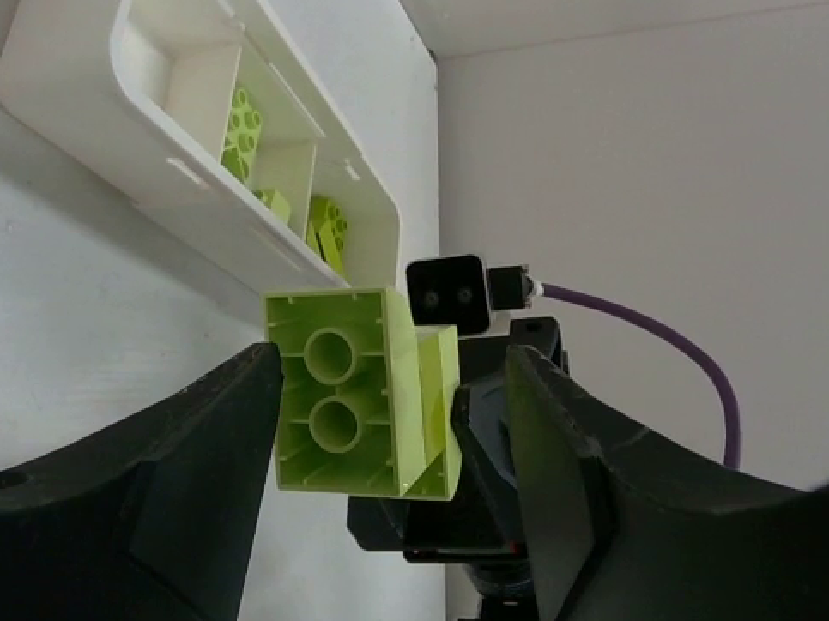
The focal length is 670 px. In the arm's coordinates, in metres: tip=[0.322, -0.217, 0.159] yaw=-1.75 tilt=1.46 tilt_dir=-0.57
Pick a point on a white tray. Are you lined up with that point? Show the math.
White tray: pixel (81, 69)
Going straight down, the gripper lands at: (371, 358)
Gap right in the image ≈ 0.002 m
Gap up in the image ≈ 0.097 m
Image right, in the arm's axes = (cos(yaw), sin(yaw)) = (cos(-1.75), sin(-1.75)) = (-0.178, -0.984)
Image up, in the arm's axes = (-sin(yaw), cos(yaw)) = (0.984, -0.178)
Move = gap right * image right + gap up * image up = 0.002 * (-0.178, -0.984) + 0.097 * (0.984, -0.178) = (0.095, -0.019) m
New position = tip + move = (0.322, -0.217) + (0.095, -0.019) = (0.417, -0.236) m
Length of the move = sqrt(0.095^2 + (-0.019)^2) = 0.097 m
Lined up (within 0.02 m)? 0.097 >= 0.02, so no
